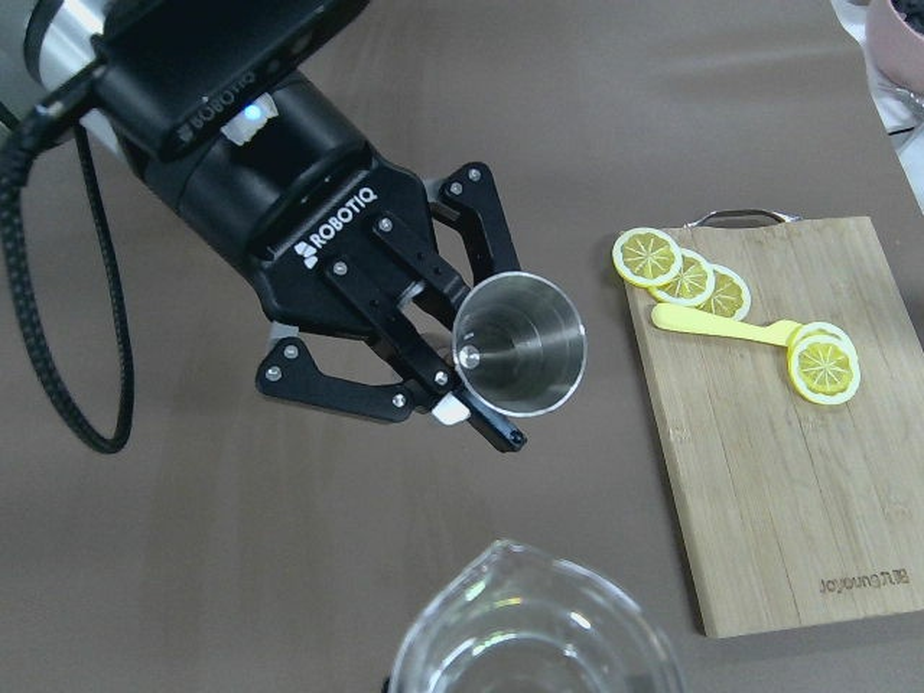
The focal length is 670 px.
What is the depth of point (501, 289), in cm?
23.8
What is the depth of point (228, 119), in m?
0.209
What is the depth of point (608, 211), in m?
0.611
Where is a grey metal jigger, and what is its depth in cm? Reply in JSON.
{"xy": [517, 331], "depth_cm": 25.6}
